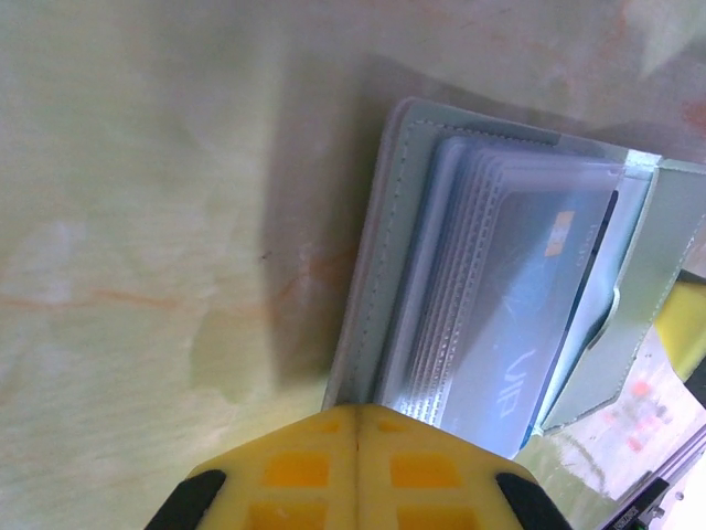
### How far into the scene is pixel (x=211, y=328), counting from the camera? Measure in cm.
Close to 7.2 cm.

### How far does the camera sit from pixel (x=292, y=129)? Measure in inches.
Around 2.7 in.

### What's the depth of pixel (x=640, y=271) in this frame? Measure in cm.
It's roughly 14.9 cm from the lens.

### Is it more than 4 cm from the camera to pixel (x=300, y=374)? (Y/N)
Y

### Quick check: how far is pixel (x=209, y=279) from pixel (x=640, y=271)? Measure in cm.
14.6 cm

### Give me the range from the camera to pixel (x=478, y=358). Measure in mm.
I'd say 96 mm.

